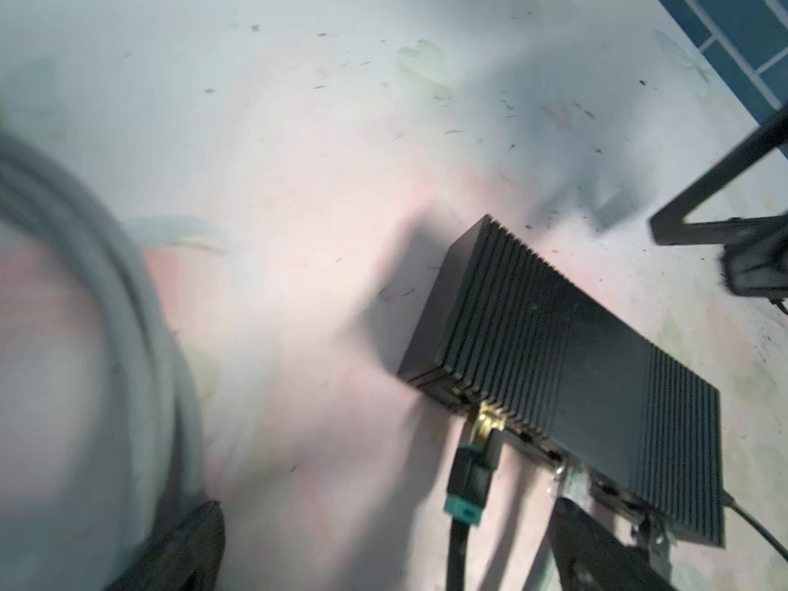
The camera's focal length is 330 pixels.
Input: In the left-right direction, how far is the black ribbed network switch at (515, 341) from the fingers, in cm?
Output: right 5.1 centimeters
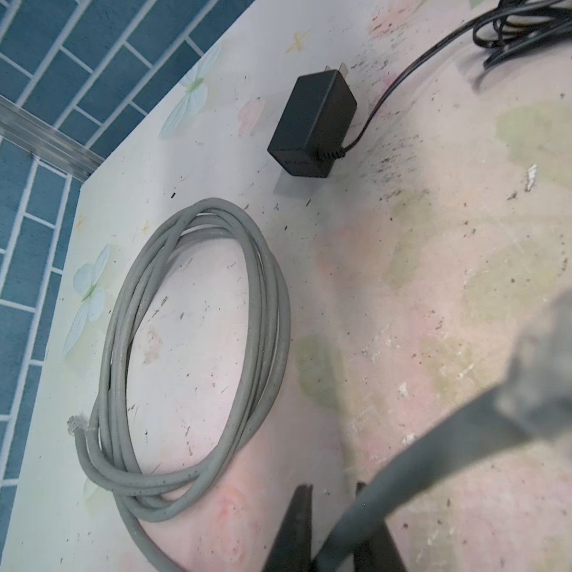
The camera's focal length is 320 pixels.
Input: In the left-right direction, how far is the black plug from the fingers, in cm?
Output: left 0.4 centimeters
